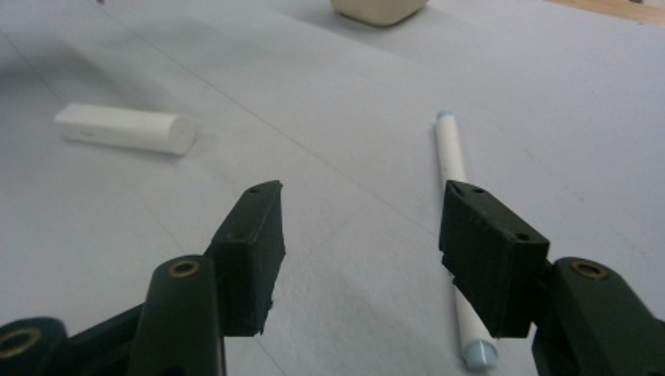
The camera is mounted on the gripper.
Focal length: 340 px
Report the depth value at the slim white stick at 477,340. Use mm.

~126 mm

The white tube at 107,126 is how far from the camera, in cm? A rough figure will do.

~21 cm

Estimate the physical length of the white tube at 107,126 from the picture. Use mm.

~91 mm

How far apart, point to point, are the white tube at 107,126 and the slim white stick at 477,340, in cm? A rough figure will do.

~23 cm

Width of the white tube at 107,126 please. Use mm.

~24 mm

